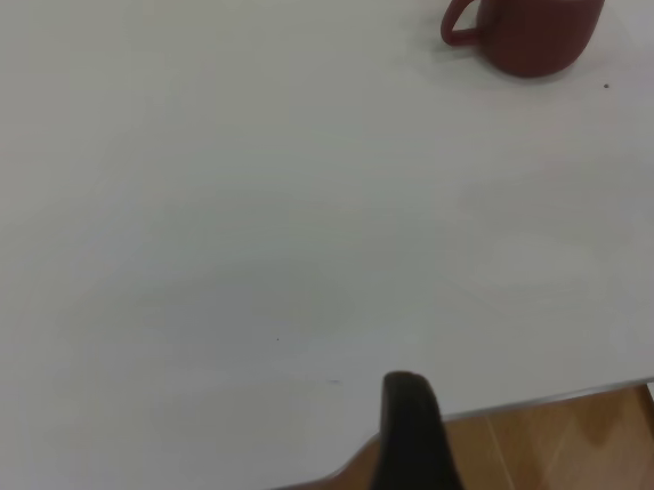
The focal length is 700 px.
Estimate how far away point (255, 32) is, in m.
0.613
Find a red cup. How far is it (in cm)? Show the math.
Pixel: (527, 22)
Endpoints: (441, 28), (594, 28)
Apparent size = 594 - 441 = 153 px
Actual size ~ 11.7 cm
Distance from the camera = focal length * actual size / apparent size = 700 * 11.7 / 153 = 53.5 cm
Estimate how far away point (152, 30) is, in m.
0.615
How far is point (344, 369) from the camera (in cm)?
48.6
